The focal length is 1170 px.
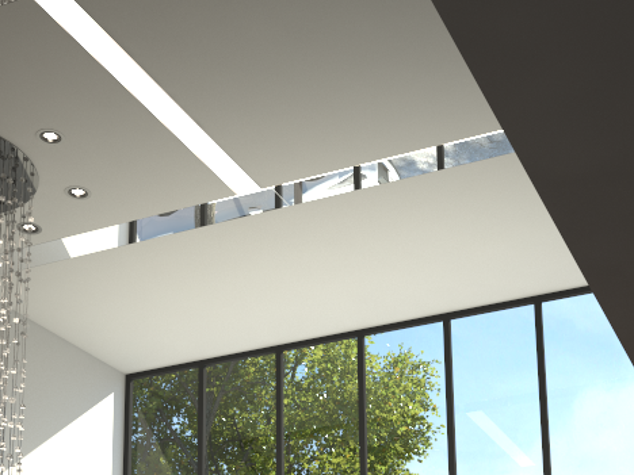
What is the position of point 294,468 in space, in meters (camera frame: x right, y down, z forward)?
(-0.23, 2.13, 10.98)

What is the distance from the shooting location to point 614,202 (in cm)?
291

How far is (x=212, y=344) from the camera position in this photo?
38.1 feet

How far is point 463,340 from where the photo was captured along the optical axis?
1079 cm

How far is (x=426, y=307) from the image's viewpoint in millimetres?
10867

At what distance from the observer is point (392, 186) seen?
29.7 feet

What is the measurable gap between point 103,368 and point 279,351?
1822 millimetres

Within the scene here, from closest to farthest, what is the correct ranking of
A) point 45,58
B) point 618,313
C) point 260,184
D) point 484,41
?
point 484,41 < point 618,313 < point 45,58 < point 260,184

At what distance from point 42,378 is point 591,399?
5.00 meters

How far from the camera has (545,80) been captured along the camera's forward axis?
250cm

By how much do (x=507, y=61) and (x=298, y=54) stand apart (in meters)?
5.34

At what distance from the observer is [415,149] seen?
8.61 metres

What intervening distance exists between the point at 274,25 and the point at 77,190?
2.47 m

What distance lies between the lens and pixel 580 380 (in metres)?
10.1

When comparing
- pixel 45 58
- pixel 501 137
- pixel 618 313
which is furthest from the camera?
pixel 501 137

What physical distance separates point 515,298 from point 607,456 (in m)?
1.74

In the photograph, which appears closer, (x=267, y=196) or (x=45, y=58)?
(x=45, y=58)

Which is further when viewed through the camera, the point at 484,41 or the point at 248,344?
the point at 248,344

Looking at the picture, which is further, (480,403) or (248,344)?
(248,344)

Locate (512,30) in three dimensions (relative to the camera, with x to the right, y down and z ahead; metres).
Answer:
(0.37, -0.38, 2.37)

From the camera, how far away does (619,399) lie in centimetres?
988

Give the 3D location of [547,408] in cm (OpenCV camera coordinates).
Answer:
(201, 144, 1013)

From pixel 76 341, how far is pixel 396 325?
121 inches
